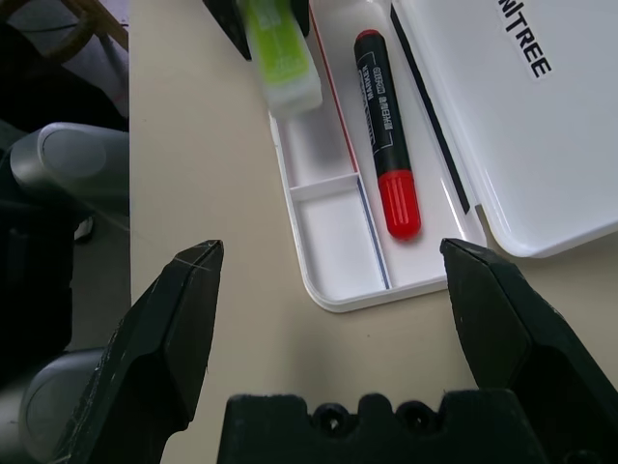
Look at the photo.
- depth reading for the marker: 20 cm
